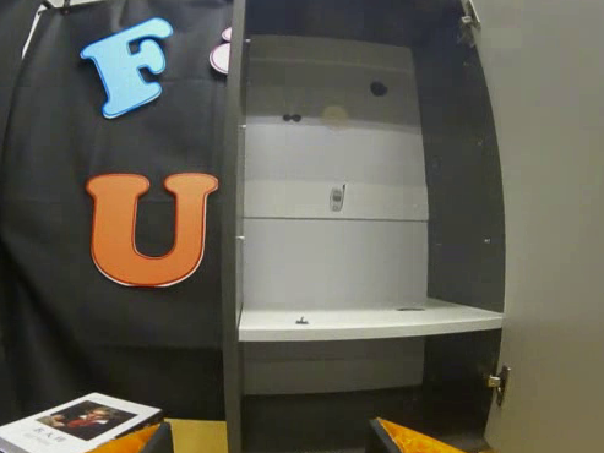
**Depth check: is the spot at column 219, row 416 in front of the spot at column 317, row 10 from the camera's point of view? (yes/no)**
no

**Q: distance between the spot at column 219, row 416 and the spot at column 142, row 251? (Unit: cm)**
45.5

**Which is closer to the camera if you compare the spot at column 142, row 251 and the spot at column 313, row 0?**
spot at column 313, row 0

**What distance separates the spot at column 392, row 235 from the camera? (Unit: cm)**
70.9

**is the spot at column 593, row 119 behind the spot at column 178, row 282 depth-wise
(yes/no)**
no

